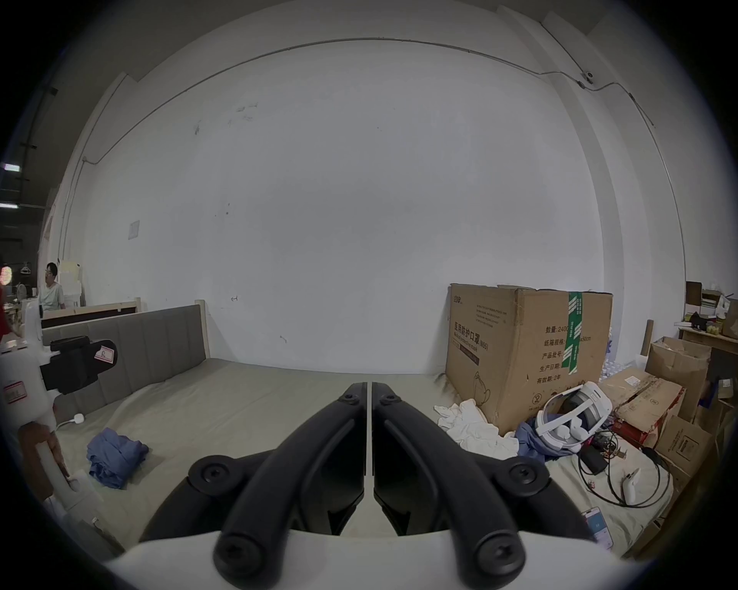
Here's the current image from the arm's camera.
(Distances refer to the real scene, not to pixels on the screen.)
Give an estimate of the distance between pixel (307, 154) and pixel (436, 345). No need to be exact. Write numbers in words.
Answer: One hundred thirty-five centimetres
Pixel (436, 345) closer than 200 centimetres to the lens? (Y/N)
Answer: Y
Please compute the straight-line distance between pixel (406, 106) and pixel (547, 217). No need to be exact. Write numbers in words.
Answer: One hundred seventeen centimetres
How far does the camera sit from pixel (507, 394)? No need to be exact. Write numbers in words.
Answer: Fifty-three centimetres
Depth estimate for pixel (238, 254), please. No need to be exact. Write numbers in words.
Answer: One hundred sixteen centimetres
